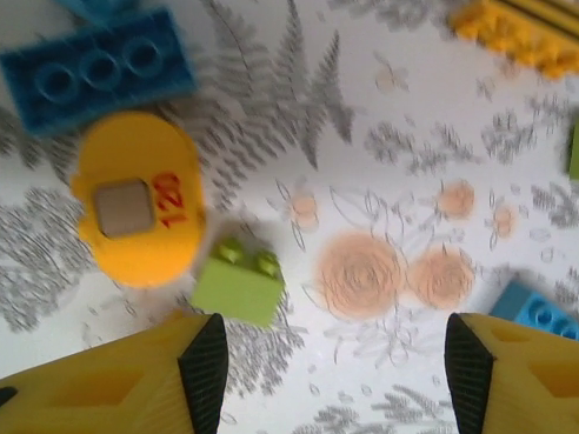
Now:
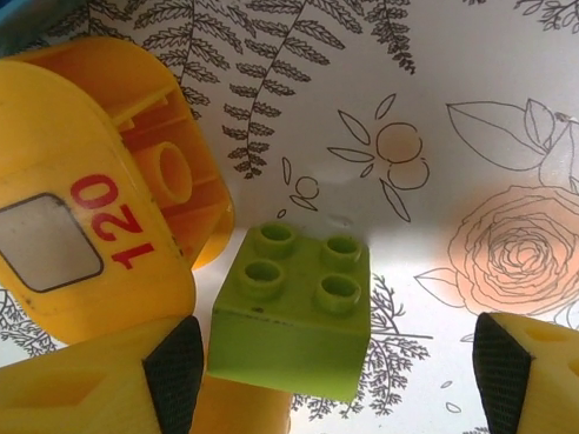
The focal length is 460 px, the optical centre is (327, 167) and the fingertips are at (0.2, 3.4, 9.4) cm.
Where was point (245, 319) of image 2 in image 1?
[223, 267]
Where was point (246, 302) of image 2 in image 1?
[223, 259]
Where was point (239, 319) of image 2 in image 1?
[219, 264]
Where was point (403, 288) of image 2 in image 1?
[294, 293]
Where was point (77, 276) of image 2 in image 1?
[135, 230]
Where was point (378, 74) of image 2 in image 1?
[299, 167]
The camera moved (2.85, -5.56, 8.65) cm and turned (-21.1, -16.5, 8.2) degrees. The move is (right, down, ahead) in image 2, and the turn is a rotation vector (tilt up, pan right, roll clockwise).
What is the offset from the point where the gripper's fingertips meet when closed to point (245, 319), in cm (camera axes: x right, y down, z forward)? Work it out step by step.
Match in image 1: (223, 267)
Lens distortion: small
Corrected for the turn = (223, 267) rotated by (21.1, 16.5, -8.2) degrees = (361, 99)
Shift in y = 99 − 319 = -220 px
Pixels from centre = 99 − 167 = -68 px
Depth = (focal length × move down − pixels from centre × move ahead) ÷ shift = (460 × (-5.56) − (-68) × 8.65) ÷ (-220) = (-2557.6 − (-588.2)) ÷ (-220) = -1969.4 ÷ (-220) = 9.0 cm
Right of the camera = (x − centre x) × depth ÷ focal length = (245 − 327) × 9.0 ÷ 460 = -1.6 cm
Down from the camera = (y − centre y) × depth ÷ focal length = (319 − 167) × 9.0 ÷ 460 = 3.0 cm
Offset = (right, down, depth) − fingertips = (-1.6, 3.0, 9.0) − (0.2, 3.4, 9.4) = (-1.8, -0.4, -0.4) cm
Between the fingers? yes
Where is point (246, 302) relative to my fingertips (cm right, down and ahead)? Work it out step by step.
Match in image 1: (223, 259)
Lens distortion: small
Corrected for the turn = (223, 259) rotated by (21.1, 16.5, -8.2) degrees = (360, 91)
Shift in y = 91 − 302 = -211 px
Pixels from centre = 91 − 167 = -76 px
Depth = (focal length × move down − pixels from centre × move ahead) ÷ shift = (460 × (-5.56) − (-76) × 8.65) ÷ (-211) = (-2557.6 − (-657.4)) ÷ (-211) = -1900.2 ÷ (-211) = 9.0 cm
Right of the camera = (x − centre x) × depth ÷ focal length = (246 − 327) × 9.0 ÷ 460 = -1.6 cm
Down from the camera = (y − centre y) × depth ÷ focal length = (302 − 167) × 9.0 ÷ 460 = 2.6 cm
Offset = (right, down, depth) − fingertips = (-1.6, 2.6, 9.0) − (0.2, 3.4, 9.4) = (-1.8, -0.8, -0.4) cm
Between the fingers? yes
